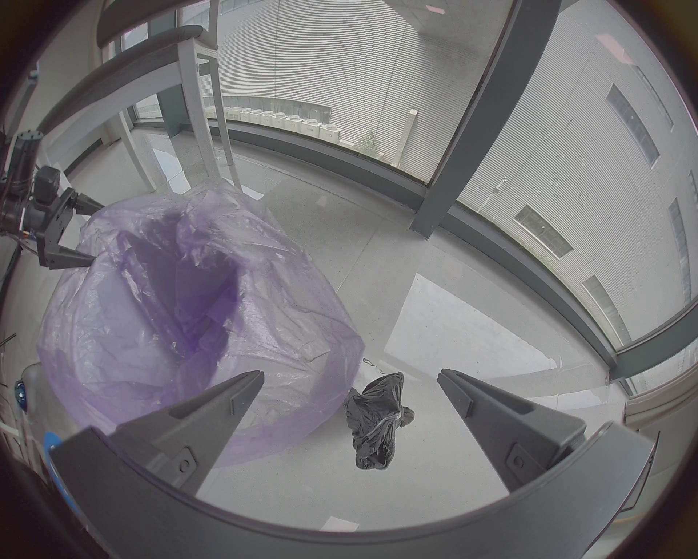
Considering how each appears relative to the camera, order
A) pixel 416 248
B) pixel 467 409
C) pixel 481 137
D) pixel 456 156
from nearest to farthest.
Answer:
pixel 467 409 < pixel 481 137 < pixel 456 156 < pixel 416 248

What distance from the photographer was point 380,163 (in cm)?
55.3

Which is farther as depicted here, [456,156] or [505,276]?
[505,276]

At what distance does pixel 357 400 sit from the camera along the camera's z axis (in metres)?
0.214

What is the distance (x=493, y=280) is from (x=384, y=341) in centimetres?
39.0

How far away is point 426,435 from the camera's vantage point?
0.281 m

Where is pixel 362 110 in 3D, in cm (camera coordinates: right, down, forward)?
(3.9, -51.4, 45.0)

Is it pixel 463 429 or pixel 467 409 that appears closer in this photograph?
pixel 467 409

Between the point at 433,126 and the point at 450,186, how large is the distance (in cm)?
20.9

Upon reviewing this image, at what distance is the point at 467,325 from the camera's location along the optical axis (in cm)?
39.6

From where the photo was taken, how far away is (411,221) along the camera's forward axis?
523 mm

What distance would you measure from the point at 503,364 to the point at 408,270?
34.2 centimetres

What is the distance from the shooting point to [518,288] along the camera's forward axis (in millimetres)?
475

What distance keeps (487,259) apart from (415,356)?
398 mm

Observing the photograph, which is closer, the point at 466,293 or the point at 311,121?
the point at 466,293

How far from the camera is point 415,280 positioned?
431mm

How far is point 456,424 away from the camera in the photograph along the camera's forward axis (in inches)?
11.55

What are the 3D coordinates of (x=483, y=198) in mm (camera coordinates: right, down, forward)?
(406, -245, 468)

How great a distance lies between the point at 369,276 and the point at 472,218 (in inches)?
15.20

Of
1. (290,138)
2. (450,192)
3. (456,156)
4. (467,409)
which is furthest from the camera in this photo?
(290,138)

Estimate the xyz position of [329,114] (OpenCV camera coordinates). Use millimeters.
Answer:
(-66, -551, 502)

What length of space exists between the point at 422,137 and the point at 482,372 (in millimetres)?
626

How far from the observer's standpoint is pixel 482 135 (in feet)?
0.824
